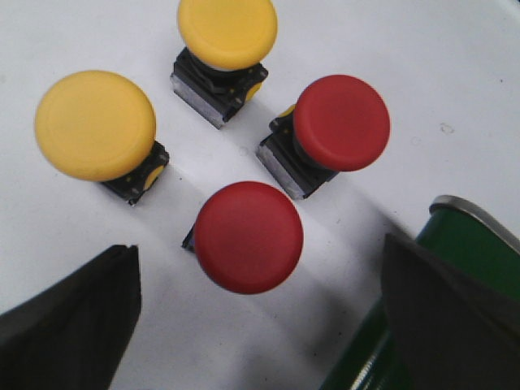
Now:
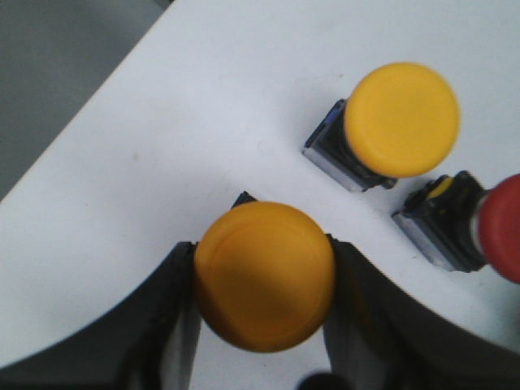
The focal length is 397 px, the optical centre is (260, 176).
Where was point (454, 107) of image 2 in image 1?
[274, 12]
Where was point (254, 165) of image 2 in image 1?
hidden
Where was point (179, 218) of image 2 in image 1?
hidden
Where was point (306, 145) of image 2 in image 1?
[172, 75]
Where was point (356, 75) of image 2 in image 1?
hidden
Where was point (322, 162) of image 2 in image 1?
[188, 94]
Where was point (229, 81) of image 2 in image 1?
[106, 19]
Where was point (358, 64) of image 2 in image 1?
hidden
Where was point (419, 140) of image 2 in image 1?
[242, 36]
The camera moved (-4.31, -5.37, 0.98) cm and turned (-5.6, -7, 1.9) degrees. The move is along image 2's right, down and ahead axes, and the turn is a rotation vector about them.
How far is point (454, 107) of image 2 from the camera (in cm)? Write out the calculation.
Match in image 1: (274, 12)
Lens distortion: small
Corrected for the turn = (274, 12) rotated by (5.6, 7, -1.9) degrees = (318, -39)
Parallax in y = -39 - 107 = -146 px
Pixels from centre = -39 - 176 = -215 px
Depth = (focal length × move down - pixels from centre × move ahead) / parallax = (397 × (-5.37) - (-215) × 0.98) / (-146) = (-2131.89 - (-210.7)) / (-146) = -1921.19 / (-146) = 13.2 cm
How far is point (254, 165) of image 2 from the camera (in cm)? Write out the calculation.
Match in image 1: hidden, so can't triangulate
Depth by eye ≈ 20.3 cm
